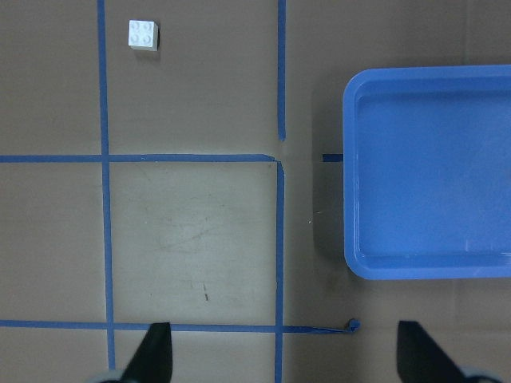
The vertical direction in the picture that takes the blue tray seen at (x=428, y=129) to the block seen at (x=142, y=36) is up.
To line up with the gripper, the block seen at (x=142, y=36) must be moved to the right in this image.
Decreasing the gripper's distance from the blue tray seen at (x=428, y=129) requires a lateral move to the right.
